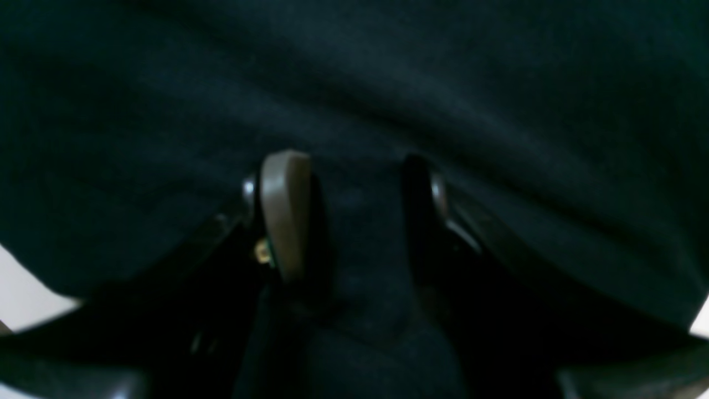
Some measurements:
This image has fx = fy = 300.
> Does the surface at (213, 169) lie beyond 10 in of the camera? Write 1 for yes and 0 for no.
0
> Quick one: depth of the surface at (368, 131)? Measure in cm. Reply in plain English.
The surface at (368, 131) sits 12.5 cm from the camera.
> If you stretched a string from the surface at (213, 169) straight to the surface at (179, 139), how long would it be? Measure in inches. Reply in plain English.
The distance from the surface at (213, 169) to the surface at (179, 139) is 0.7 in.
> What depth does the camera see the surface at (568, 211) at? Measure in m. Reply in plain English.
The surface at (568, 211) sits 0.123 m from the camera.
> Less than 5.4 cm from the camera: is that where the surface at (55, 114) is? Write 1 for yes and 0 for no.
0
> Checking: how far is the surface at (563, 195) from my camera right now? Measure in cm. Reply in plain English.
The distance between the lens and the surface at (563, 195) is 12.2 cm.
